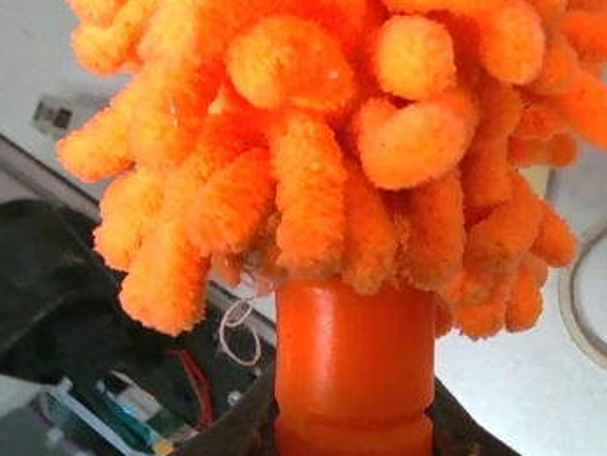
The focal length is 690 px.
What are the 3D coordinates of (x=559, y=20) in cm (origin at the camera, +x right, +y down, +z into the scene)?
(3.6, -2.9, 9.6)

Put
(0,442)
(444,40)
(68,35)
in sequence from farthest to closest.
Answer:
(68,35)
(0,442)
(444,40)

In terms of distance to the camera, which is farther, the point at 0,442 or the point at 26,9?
the point at 26,9

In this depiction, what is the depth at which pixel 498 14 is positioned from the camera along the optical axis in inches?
3.44

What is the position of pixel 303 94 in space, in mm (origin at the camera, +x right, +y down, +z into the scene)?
(0, -16, 87)

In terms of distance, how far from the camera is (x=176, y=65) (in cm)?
8.8

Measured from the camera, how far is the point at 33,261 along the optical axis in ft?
1.103

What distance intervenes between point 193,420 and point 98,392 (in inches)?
3.21

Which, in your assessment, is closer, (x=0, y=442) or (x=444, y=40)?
(x=444, y=40)

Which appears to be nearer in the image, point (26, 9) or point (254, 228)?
point (254, 228)

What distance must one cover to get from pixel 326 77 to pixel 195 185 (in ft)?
0.069

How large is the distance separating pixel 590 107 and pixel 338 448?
0.212ft

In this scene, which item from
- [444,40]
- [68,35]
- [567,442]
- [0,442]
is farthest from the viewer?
[68,35]

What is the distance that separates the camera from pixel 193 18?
3.31 inches

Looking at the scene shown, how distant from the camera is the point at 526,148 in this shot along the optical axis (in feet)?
0.357

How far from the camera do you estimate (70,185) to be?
511 millimetres

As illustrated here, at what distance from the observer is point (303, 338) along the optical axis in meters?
0.103

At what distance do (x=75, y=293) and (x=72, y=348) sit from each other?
0.114ft

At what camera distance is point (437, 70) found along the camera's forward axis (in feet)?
0.277

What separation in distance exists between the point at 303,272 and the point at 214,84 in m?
0.026

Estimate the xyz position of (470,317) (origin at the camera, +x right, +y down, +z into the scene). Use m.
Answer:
(0.026, 0.014, 0.107)

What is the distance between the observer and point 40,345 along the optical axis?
1.107 feet

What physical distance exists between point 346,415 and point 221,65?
0.169ft
